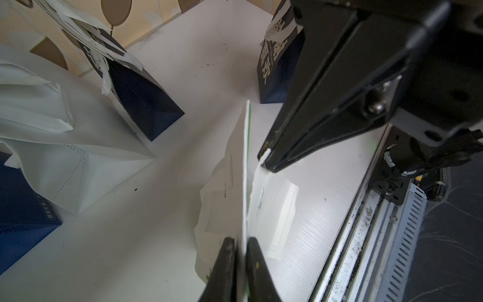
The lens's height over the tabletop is 35 cm.
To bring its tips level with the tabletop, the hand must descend 24 cm.
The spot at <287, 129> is 26 cm above the tabletop.
